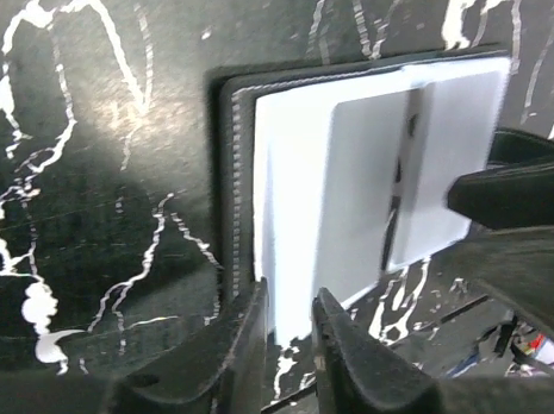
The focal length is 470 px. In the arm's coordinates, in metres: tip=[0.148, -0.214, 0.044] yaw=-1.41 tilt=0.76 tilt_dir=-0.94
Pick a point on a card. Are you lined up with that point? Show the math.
Card: pixel (356, 195)
Where the gripper would land if it went straight down: (250, 263)
Offset right in the picture ≈ 0.043 m
Offset up in the picture ≈ 0.015 m
Picture right, in the arm's axes = (cos(yaw), sin(yaw)) = (cos(-1.41), sin(-1.41)) = (0.160, -0.987)
Picture up, in the arm's axes = (-sin(yaw), cos(yaw)) = (0.987, 0.160)
Move = offset right * picture right + offset up * picture up = 0.043 * (0.160, -0.987) + 0.015 * (0.987, 0.160) = (0.022, -0.040) m
Goal = tip + move = (0.148, -0.214) + (0.022, -0.040) = (0.170, -0.254) m
Distance to move = sqrt(0.022^2 + (-0.040)^2) = 0.046 m
Lined up (within 0.02 m)? 0.046 >= 0.02, so no
